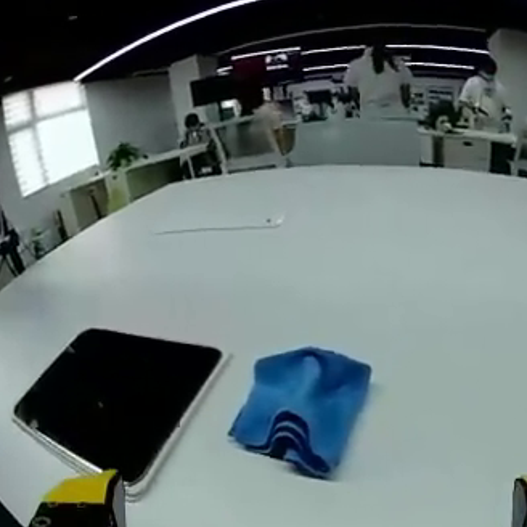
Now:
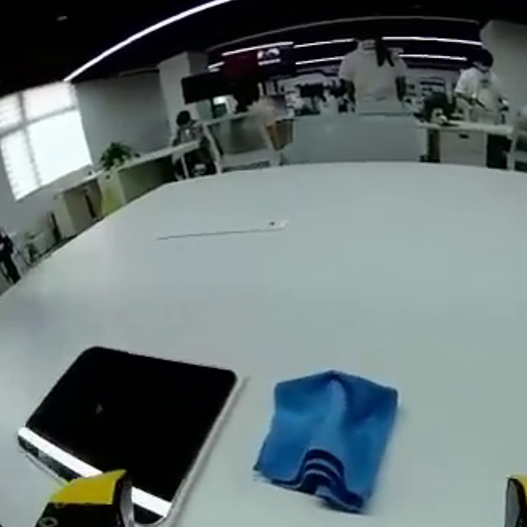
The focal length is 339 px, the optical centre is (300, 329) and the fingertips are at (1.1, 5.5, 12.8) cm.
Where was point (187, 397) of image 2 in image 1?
[173, 372]
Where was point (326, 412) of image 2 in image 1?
[300, 384]
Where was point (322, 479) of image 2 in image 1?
[289, 442]
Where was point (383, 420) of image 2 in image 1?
[354, 391]
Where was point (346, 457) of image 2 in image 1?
[313, 421]
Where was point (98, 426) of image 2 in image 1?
[89, 399]
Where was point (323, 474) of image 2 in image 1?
[291, 437]
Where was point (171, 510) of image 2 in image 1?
[149, 469]
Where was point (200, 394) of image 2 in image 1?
[186, 369]
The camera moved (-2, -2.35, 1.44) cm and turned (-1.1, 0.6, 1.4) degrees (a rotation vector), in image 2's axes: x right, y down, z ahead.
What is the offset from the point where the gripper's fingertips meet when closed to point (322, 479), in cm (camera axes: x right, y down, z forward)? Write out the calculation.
Match in image 1: (289, 442)
Lens distortion: too large to triangulate
Depth: about 19.4 cm
Right of the camera: about 1.3 cm
Down from the camera: about 9.2 cm
From the fingertips = (right, down, depth) - fingertips = (1.3, 9.2, 19.4) - (1.1, 5.5, 12.8) = (0.2, 3.7, 6.6) cm
Would the fingertips close on that exact spot? no
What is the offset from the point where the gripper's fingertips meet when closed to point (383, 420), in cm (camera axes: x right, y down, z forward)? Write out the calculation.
Match in image 1: (354, 391)
Lens distortion: too large to triangulate
Depth: about 23.7 cm
Right of the camera: about 6.0 cm
Down from the camera: about 6.6 cm
From the fingertips = (right, down, depth) - fingertips = (6.0, 6.6, 23.7) - (1.1, 5.5, 12.8) = (4.9, 1.1, 10.9) cm
Would the fingertips close on that exact spot? no
